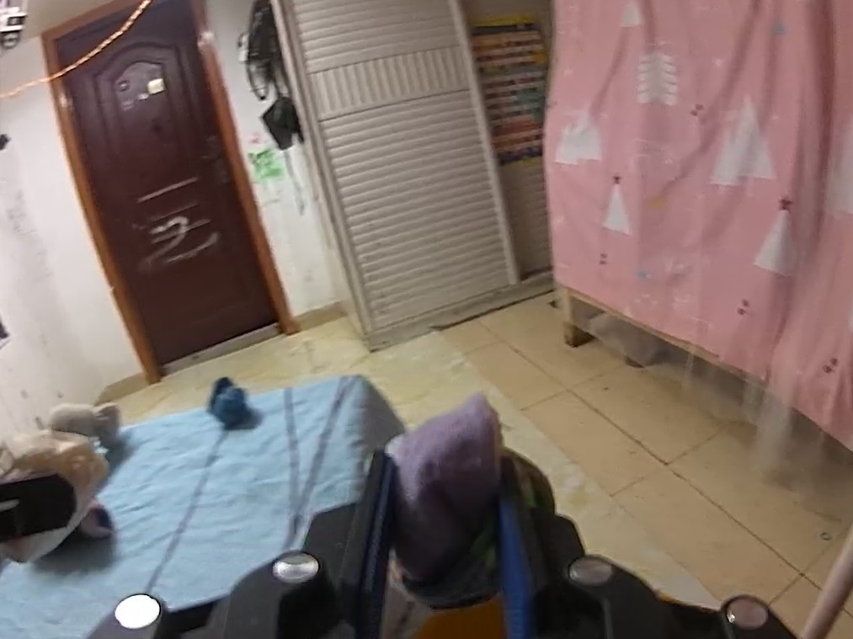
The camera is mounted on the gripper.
Does the purple rag have a width larger than 0.009 m?
Options: No | Yes
-> Yes
Judging from the image, how far is the cloth at pixel (812, 65) from the purple rag at pixel (447, 460)?
Options: 0.738 m | 1.179 m
-> 1.179 m
what length is the purple rag
Options: 0.018 m | 0.034 m
-> 0.034 m
